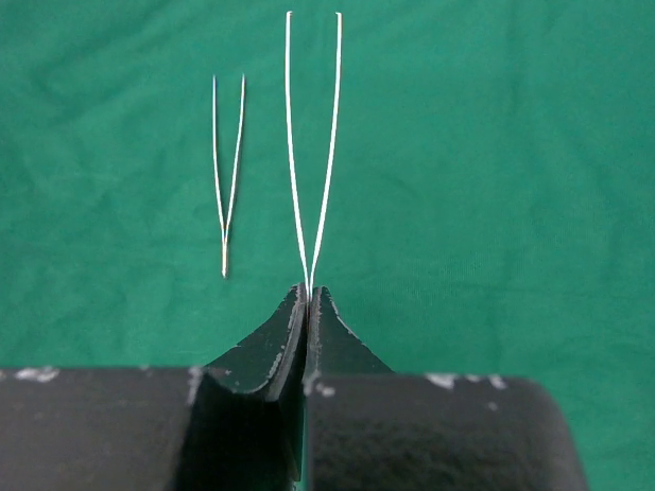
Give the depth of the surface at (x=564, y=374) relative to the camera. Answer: about 0.260 m
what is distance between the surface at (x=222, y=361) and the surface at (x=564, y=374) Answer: about 0.253 m
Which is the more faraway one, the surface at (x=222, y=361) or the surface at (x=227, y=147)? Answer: the surface at (x=227, y=147)
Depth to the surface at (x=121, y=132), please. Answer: about 0.287 m
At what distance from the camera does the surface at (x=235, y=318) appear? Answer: about 0.271 m
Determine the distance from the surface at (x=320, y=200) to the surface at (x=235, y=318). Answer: about 0.095 m
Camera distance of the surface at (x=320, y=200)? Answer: about 0.277 m
